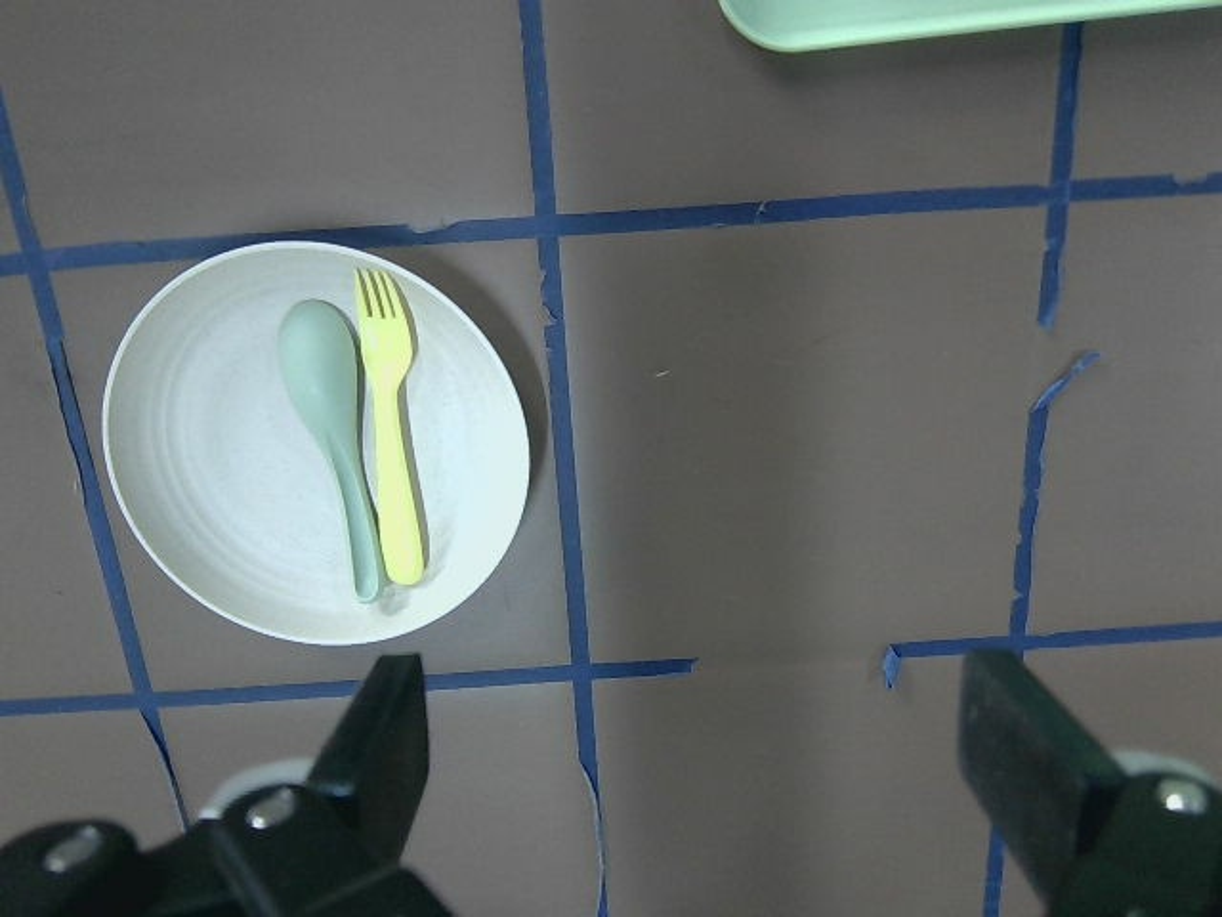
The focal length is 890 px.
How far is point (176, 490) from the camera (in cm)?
44.4
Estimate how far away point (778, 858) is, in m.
0.528
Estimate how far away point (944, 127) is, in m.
0.406
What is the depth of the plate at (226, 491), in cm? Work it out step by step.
Actual size ~ 20.1 cm
Edges: (104, 444), (527, 444)
Size in pixels = 527 - 104 = 423 px
Distance from the camera = focal length * actual size / size in pixels = 890 * 20.1 / 423 = 42.3 cm
